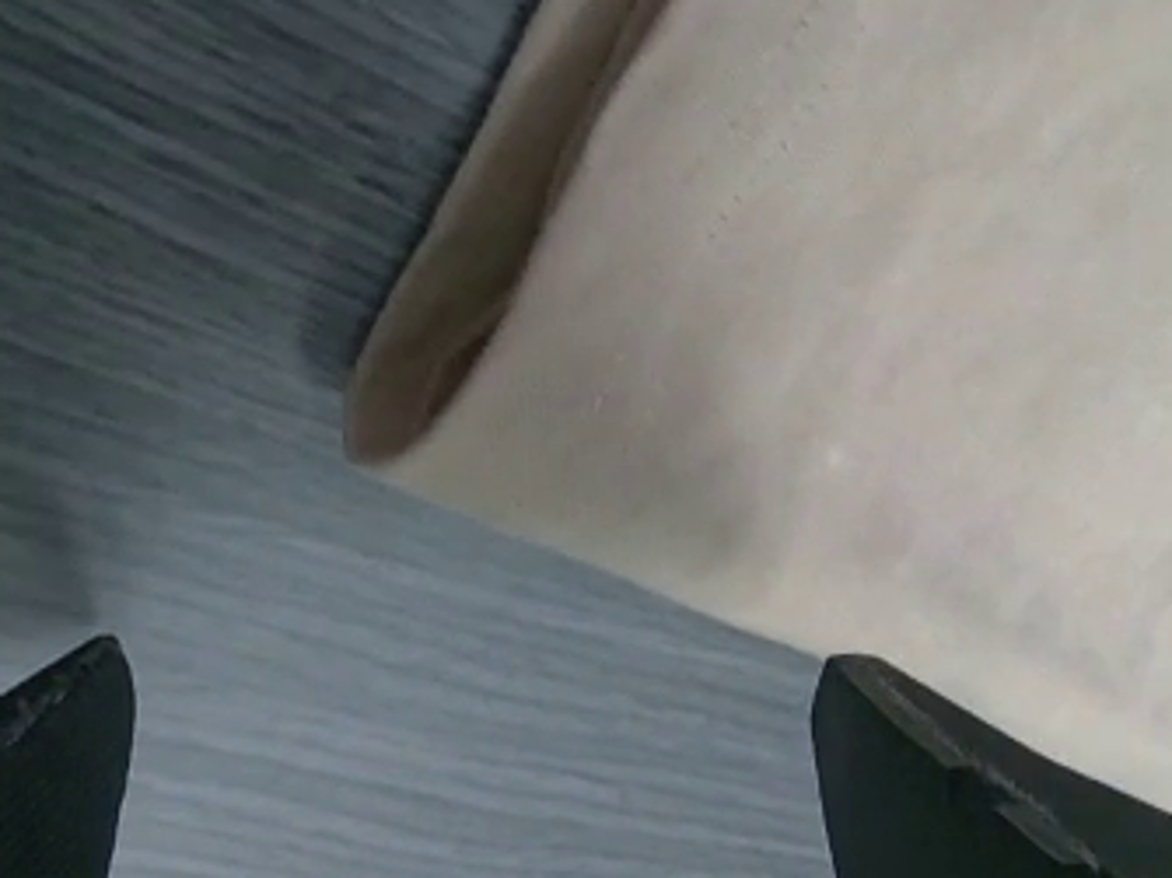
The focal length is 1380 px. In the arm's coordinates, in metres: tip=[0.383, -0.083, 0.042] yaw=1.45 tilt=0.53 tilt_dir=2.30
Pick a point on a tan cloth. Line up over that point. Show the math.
Tan cloth: pixel (1026, 246)
Spot straight below the gripper: (413, 570)
Offset right in the image: about 0.084 m
Offset up in the image: about 0.033 m
Image right, in the arm's axes = (cos(yaw), sin(yaw)) = (cos(1.45), sin(1.45)) = (0.121, 0.993)
Image up, in the arm's axes = (-sin(yaw), cos(yaw)) = (-0.993, 0.121)
Move = offset right * image right + offset up * image up = 0.084 * (0.121, 0.993) + 0.033 * (-0.993, 0.121) = (-0.023, 0.087) m
Goal = tip + move = (0.383, -0.083) + (-0.023, 0.087) = (0.360, 0.004) m
Distance to move = sqrt((-0.023)^2 + 0.087^2) = 0.090 m
Already lined up (within 0.02 m)? 0.090 >= 0.02, so no
